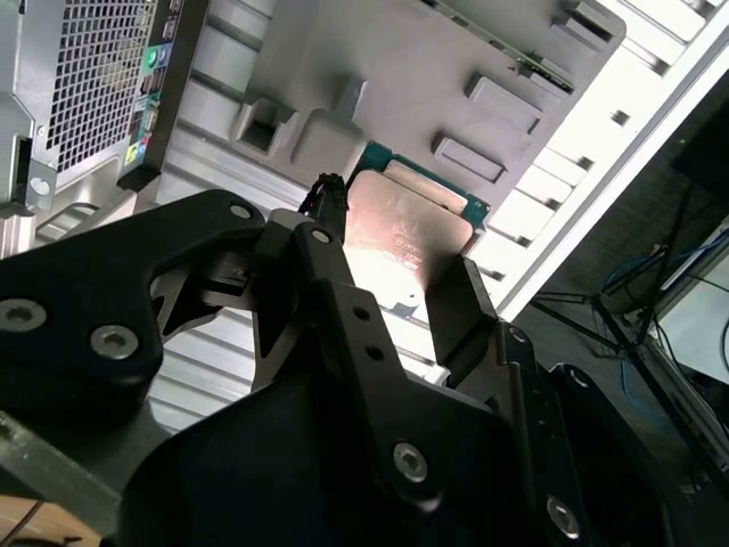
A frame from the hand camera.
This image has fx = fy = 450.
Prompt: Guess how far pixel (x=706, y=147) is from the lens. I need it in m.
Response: 1.130

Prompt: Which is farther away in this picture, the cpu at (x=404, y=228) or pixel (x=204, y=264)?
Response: cpu at (x=404, y=228)

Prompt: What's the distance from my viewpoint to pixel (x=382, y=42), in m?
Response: 0.311

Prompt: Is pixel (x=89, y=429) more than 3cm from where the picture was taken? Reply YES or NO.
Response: YES.

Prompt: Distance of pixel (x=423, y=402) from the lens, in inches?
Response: 3.4

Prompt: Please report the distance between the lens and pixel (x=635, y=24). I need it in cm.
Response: 30.2

